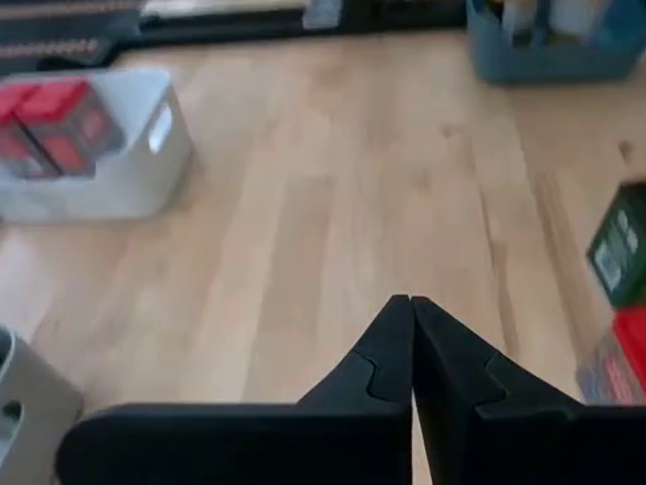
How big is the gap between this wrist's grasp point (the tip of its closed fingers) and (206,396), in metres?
0.252

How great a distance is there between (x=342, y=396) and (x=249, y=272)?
0.329 meters

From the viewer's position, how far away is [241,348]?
339mm

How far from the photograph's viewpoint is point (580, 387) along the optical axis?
27.4 centimetres

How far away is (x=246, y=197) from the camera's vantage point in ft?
1.451

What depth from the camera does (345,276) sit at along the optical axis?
36.3cm

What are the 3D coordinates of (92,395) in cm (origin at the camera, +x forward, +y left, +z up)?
(33.6, 16.9, -11.3)

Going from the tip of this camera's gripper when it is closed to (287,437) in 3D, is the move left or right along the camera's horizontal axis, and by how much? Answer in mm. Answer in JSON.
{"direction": "left", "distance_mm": 24}

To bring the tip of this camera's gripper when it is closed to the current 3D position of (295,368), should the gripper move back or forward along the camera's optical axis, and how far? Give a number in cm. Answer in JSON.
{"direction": "forward", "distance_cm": 21.3}

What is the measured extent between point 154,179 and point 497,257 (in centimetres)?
32.0

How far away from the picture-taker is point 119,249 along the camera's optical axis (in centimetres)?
42.6

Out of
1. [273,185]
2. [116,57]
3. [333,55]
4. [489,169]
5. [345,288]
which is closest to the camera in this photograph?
[345,288]

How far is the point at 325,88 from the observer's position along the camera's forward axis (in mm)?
543

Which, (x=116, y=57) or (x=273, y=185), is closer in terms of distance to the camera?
(x=273, y=185)

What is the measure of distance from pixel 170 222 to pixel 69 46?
2784mm

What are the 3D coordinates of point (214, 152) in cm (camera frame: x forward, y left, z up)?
(49.6, 11.8, 9.9)

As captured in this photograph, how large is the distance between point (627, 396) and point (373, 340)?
0.216m

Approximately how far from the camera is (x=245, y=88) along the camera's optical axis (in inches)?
22.37

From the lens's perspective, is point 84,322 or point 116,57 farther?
point 116,57

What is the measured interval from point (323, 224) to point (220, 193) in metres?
0.119

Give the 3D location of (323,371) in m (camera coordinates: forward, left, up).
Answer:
(0.315, -0.001, -0.093)

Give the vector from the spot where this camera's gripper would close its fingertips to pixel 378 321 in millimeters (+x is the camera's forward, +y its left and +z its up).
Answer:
(-20, 10, 4)

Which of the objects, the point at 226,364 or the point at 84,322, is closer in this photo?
the point at 226,364

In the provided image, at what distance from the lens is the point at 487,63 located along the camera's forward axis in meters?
0.478

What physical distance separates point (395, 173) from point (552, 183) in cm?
15.0

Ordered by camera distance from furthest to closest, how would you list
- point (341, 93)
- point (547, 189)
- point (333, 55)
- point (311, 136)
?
point (333, 55), point (341, 93), point (311, 136), point (547, 189)

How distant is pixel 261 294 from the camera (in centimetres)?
36.7
